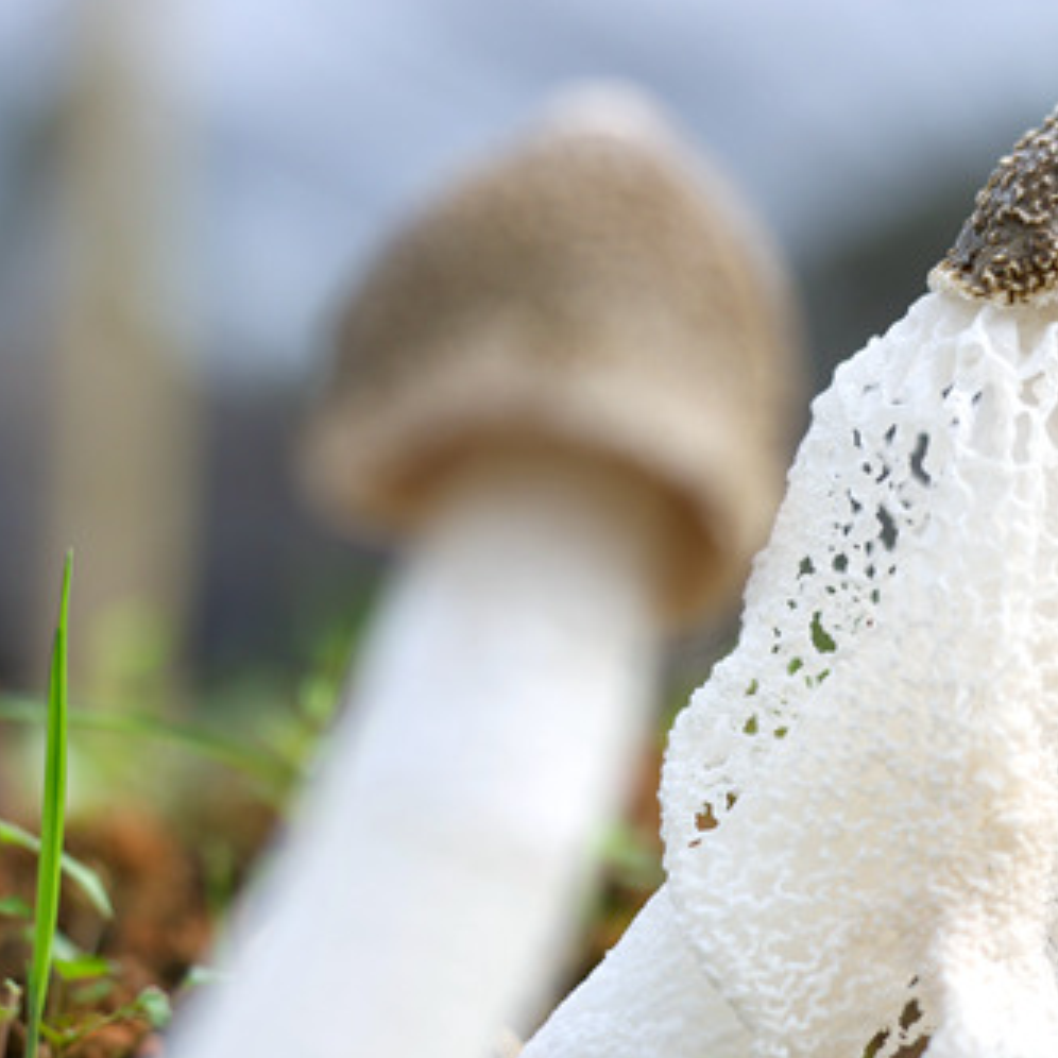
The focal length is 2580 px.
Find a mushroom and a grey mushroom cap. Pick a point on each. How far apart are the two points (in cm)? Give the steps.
Mushroom: pixel (412, 817), depth ≈ 24.0 cm
Grey mushroom cap: pixel (572, 342), depth ≈ 23.1 cm
Offset across the image ≈ 4.5 cm
Depth offset = 24.0 − 23.1 = 0.9 cm
Distance = √(offset across the image² + depth offset²) = √(4.5² + 0.9²) = 4.6 cm
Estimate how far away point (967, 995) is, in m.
0.318
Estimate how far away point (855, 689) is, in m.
0.329
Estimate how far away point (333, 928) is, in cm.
24.1
